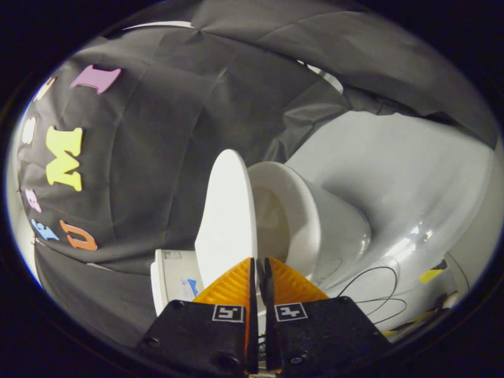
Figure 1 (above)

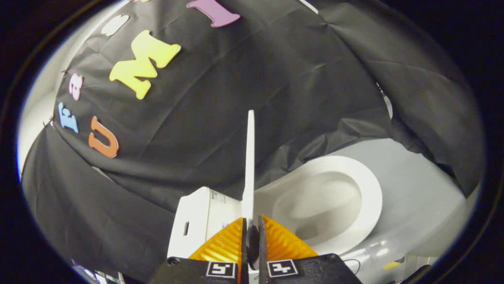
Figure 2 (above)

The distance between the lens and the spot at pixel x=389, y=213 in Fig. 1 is 40 centimetres.
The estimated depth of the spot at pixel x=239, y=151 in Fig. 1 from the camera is 98 centimetres.
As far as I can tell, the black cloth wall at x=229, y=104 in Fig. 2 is 89 centimetres from the camera.
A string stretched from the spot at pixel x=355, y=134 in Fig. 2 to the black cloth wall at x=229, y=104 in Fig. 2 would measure 86 centimetres.
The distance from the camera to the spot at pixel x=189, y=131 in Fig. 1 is 80 centimetres.
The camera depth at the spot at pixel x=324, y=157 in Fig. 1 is 74 centimetres.
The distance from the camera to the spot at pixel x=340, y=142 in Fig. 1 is 67 centimetres.
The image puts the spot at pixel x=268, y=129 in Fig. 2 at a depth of 103 centimetres.
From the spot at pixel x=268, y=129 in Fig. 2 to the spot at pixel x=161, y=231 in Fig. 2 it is 137 centimetres.
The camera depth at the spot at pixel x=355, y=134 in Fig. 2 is 92 centimetres.
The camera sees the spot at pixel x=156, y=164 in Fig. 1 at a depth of 82 centimetres.
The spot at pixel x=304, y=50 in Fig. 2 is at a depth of 65 centimetres.
